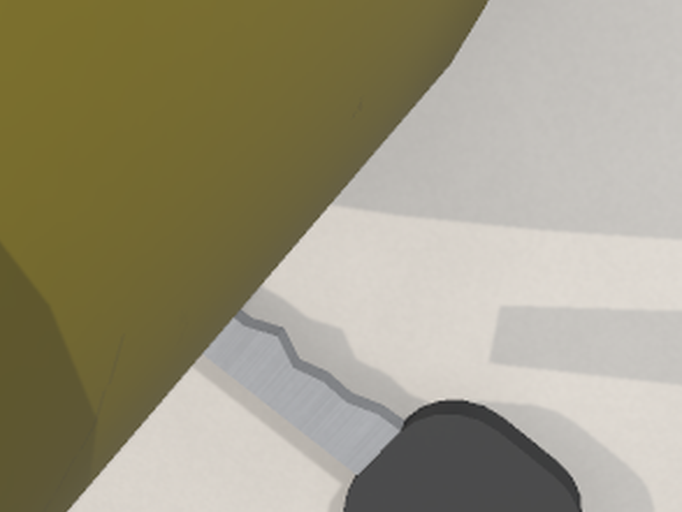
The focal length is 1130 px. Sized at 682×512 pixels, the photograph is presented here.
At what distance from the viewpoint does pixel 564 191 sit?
11.0 cm

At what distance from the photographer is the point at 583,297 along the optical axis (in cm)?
11.4

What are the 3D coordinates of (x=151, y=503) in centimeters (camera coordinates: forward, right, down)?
(13.7, -2.3, 3.0)

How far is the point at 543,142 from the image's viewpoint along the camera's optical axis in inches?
4.30

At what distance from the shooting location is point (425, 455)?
0.121 metres

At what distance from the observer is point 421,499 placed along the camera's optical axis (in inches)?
4.85

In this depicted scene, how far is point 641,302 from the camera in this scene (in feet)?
0.368

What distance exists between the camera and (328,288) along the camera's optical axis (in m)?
0.121

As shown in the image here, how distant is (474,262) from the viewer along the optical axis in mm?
115
